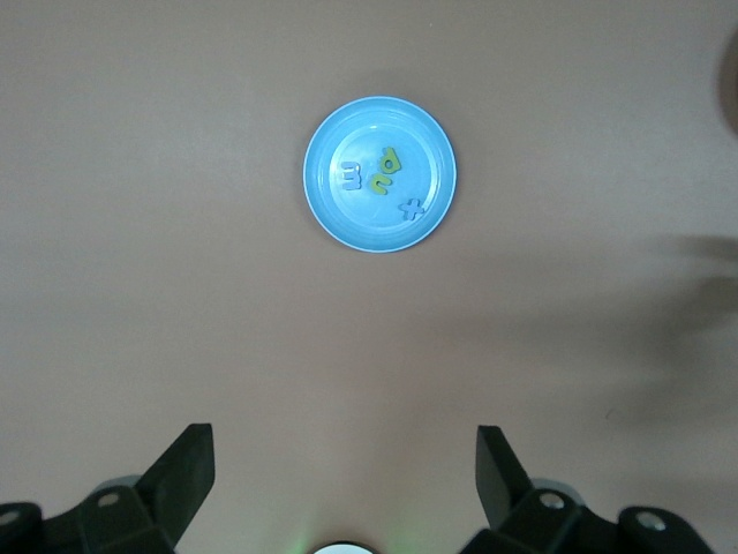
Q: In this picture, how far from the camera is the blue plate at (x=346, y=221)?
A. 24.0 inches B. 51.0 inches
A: A. 24.0 inches
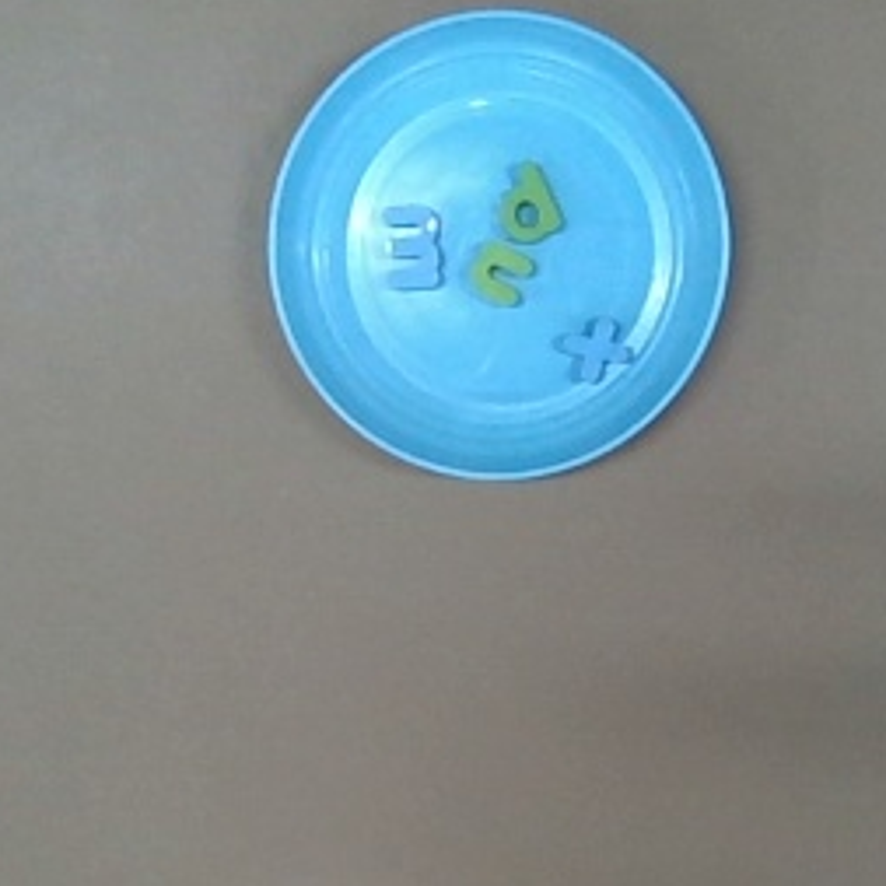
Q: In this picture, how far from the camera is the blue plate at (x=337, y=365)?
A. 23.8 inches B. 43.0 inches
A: A. 23.8 inches
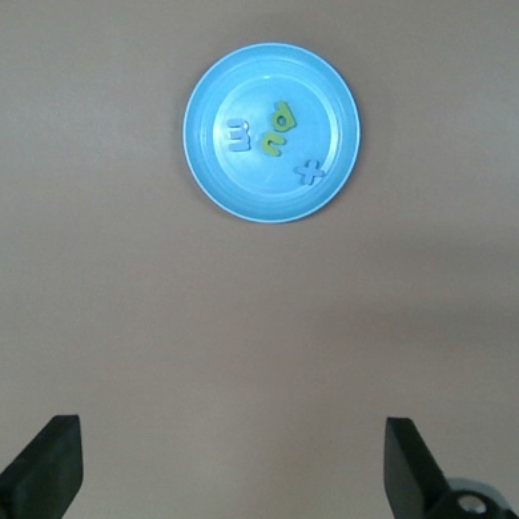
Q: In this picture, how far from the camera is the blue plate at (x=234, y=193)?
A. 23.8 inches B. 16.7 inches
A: A. 23.8 inches
